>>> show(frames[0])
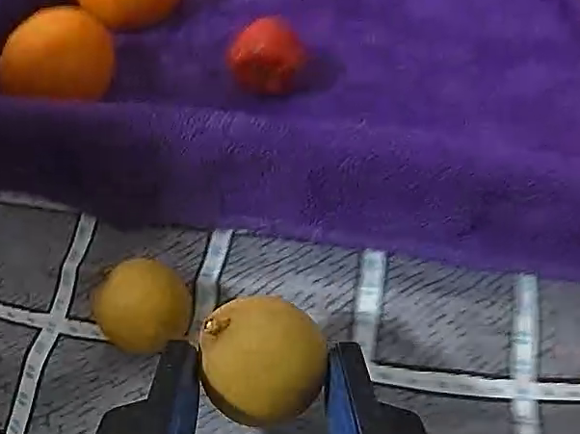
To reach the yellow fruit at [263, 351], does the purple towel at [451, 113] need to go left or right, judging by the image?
left
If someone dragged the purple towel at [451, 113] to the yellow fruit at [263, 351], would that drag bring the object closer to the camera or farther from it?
closer
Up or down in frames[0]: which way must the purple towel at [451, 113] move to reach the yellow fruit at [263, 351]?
down
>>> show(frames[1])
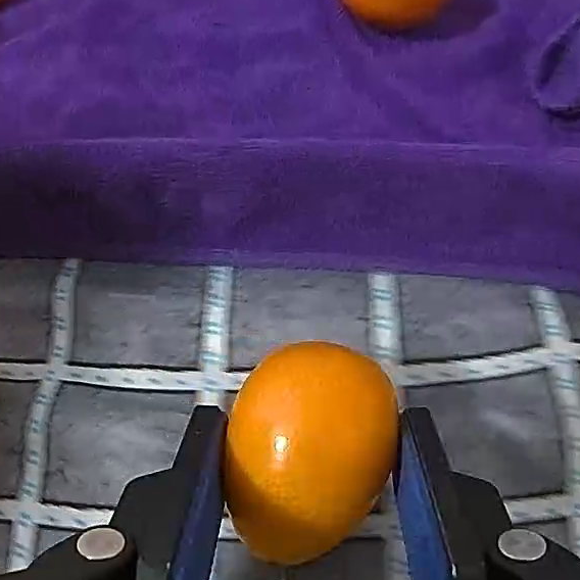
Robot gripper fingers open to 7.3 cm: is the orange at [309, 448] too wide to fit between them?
No
